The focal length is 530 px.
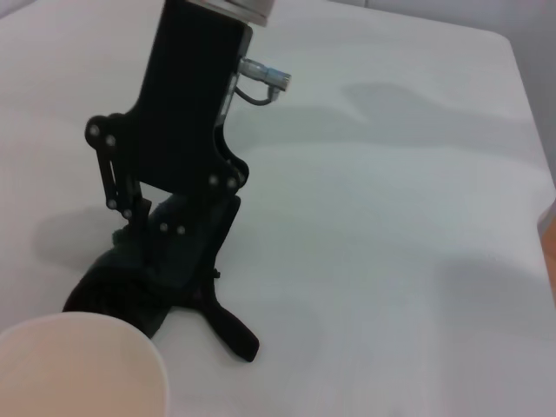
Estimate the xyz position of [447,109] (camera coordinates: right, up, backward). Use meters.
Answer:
(0.185, 0.107, -0.561)

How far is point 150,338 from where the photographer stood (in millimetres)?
296

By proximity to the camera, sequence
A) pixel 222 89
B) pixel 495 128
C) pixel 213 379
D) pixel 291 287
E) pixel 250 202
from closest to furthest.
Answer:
pixel 222 89
pixel 213 379
pixel 291 287
pixel 250 202
pixel 495 128

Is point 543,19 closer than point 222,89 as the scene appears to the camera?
No

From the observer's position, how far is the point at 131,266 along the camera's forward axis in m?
0.276

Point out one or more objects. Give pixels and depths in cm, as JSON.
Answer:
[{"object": "rag", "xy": [130, 291], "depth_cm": 27.9}]

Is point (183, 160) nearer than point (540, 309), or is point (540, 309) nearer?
point (183, 160)

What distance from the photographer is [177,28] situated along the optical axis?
0.233 m

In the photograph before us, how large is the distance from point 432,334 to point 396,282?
0.043 metres

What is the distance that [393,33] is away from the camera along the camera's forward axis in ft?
2.342

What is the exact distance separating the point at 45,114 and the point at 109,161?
0.240 meters

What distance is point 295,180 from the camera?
1.417ft

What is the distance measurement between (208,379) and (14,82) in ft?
1.202

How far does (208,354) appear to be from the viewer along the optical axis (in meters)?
0.295

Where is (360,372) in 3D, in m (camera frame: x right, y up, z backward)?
(0.050, -0.091, -0.298)

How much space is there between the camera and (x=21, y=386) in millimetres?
199

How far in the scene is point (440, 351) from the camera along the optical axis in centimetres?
31.6

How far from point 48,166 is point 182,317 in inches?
7.14
